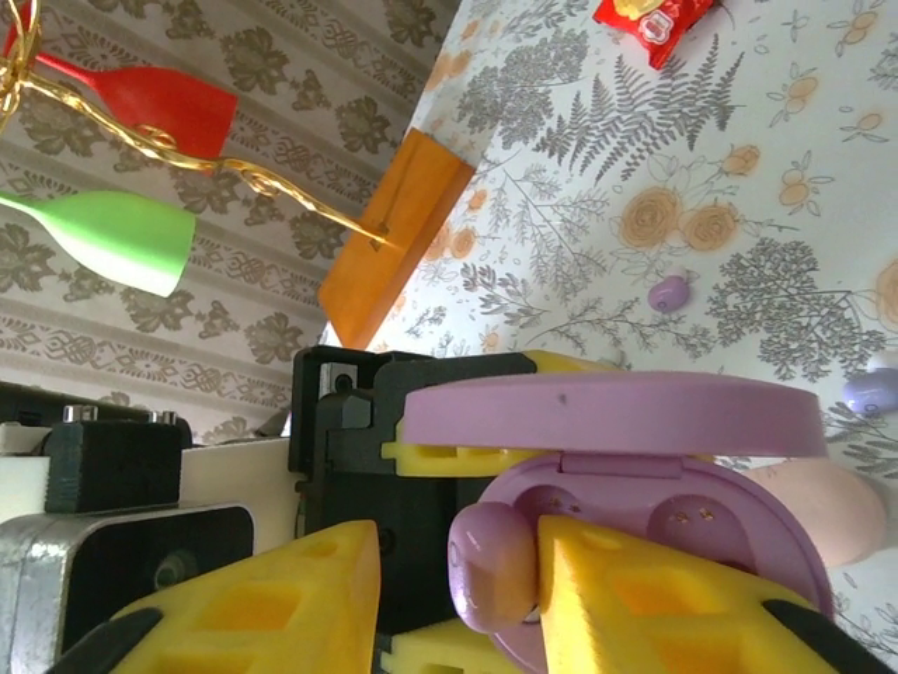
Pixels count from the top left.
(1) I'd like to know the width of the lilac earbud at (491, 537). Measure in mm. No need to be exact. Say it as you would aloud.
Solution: fifteen millimetres
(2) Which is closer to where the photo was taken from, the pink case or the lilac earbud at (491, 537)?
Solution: the pink case
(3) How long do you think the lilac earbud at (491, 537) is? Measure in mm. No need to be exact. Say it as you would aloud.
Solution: twenty-one millimetres
